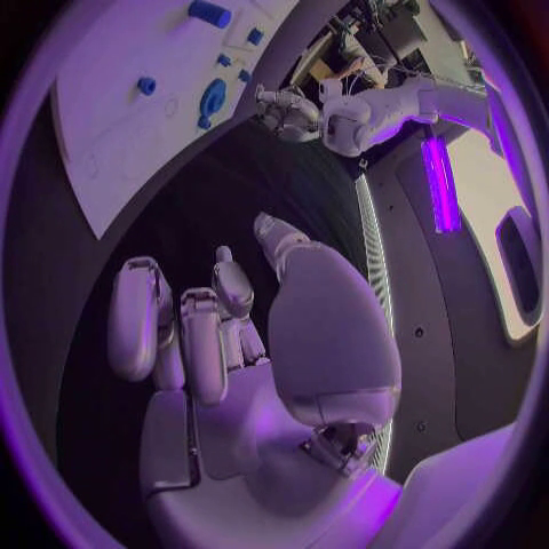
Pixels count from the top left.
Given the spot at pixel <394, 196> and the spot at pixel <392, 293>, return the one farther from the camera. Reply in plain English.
The spot at pixel <394, 196> is more distant.
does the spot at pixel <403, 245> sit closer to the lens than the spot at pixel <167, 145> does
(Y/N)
N
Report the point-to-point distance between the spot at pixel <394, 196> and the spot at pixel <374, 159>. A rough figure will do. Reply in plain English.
Around 1.0 m.
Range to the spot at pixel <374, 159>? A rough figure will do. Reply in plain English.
2.2 m.
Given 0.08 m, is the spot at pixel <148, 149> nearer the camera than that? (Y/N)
N
